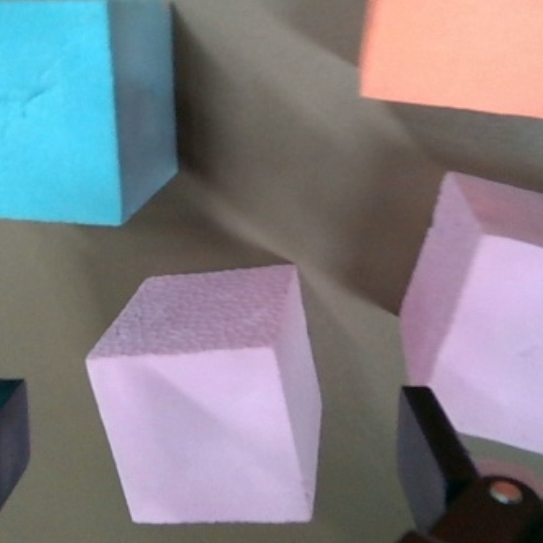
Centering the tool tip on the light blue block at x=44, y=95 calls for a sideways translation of 4.6 cm to the left.
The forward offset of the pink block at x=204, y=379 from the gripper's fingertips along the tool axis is 2.0 cm.
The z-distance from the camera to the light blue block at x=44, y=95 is 16.9 cm.
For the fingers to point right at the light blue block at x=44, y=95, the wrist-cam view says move up.
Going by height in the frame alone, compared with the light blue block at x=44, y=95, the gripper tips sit lower.
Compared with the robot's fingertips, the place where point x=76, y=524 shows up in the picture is lower.
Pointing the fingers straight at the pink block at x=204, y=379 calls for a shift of 0.4 cm to the left and 0.2 cm up.
